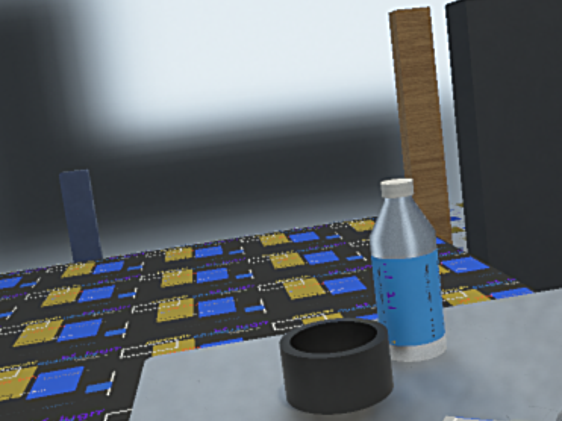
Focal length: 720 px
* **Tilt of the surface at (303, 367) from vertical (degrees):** 0°
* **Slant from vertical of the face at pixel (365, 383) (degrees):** 0°
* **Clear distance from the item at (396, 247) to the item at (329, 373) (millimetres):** 25 millimetres
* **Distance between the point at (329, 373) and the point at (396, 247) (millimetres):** 136 millimetres
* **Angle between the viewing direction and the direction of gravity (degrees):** 80°
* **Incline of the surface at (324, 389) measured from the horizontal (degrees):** 90°
